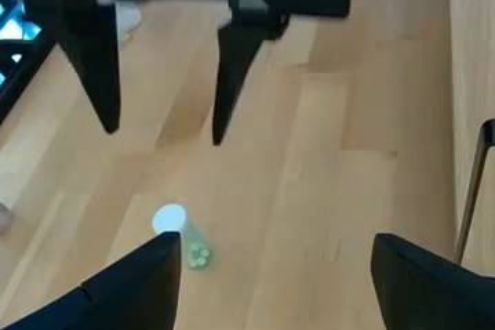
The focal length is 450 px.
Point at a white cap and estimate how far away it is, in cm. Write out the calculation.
Position in the image: (168, 220)
Opposite edges: (151, 220), (187, 216)
Size in pixels = √((187 − 151)² + (220 − 216)²) = 36 px
Real size ≈ 2.7 cm
Distance = focal length × real size ÷ size in pixels = 450 × 2.7 ÷ 36 = 33.8 cm
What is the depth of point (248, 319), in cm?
32.9
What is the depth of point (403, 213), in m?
0.34
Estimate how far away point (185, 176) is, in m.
0.43
